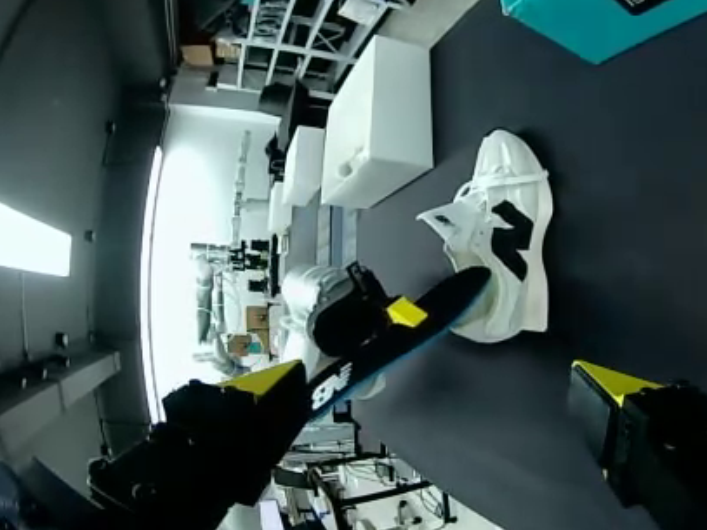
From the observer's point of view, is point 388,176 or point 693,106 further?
point 388,176

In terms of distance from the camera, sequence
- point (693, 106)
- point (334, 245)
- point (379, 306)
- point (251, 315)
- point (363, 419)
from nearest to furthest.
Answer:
point (693, 106) → point (379, 306) → point (363, 419) → point (334, 245) → point (251, 315)

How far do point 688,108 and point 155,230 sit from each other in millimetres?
5281

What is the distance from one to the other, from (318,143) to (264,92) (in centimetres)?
331.9

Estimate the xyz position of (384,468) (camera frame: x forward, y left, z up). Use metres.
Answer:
(2.170, -0.137, -1.358)

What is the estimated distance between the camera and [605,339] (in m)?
0.33

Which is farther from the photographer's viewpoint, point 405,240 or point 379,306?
point 405,240

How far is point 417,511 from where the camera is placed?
2.33 metres

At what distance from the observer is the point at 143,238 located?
436.0 cm

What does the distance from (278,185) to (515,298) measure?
2.59 meters

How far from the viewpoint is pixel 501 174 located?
414mm

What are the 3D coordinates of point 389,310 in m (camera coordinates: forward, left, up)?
(0.396, -0.039, -0.049)

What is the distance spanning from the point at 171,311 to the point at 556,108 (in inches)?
197.95

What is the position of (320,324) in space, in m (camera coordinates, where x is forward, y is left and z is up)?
(0.452, 0.043, -0.073)

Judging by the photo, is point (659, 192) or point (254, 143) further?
point (254, 143)

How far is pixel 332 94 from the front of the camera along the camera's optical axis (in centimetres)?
433.6

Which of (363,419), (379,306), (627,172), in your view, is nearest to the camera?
(627,172)

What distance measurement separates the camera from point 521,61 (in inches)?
17.79

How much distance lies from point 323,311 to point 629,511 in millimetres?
452

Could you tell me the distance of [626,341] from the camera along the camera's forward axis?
0.30 m

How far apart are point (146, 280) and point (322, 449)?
3430 millimetres

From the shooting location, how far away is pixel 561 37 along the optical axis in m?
0.29

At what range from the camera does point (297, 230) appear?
2.29 m
